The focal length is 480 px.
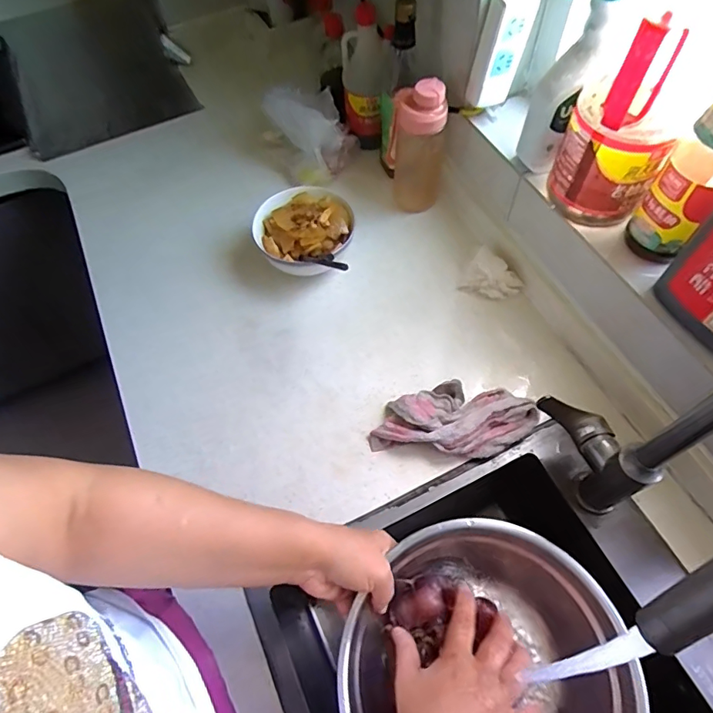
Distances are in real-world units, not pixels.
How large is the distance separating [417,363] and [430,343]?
0.039 m

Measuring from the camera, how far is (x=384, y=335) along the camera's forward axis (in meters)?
0.690

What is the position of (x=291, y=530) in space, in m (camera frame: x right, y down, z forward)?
(-0.056, 0.150, 0.412)

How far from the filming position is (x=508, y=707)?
1.318 ft

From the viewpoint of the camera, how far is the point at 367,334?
2.256ft

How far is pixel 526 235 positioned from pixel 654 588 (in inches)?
18.17

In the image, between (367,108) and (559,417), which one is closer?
(559,417)

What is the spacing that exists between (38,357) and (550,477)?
1.353m

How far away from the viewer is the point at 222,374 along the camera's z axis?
68.6 cm

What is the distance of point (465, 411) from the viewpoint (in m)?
0.602

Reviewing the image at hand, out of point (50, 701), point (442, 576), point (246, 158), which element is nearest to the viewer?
point (50, 701)

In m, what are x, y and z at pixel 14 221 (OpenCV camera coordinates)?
(-0.746, -0.294, 1.046)

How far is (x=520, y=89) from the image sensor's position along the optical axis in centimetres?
72.0

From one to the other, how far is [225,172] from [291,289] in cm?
36.4

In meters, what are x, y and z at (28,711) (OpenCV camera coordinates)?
(-0.145, 0.158, 0.213)

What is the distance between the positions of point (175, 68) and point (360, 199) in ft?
2.130

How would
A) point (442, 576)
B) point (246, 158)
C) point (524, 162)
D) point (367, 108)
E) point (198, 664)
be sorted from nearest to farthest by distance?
point (198, 664) < point (442, 576) < point (524, 162) < point (367, 108) < point (246, 158)

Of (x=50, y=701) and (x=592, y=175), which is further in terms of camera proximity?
(x=592, y=175)

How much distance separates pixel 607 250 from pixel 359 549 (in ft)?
1.511

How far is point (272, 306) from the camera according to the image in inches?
29.34

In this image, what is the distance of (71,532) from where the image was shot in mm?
328

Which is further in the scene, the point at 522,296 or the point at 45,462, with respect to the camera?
the point at 522,296

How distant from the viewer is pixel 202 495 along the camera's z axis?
398 mm
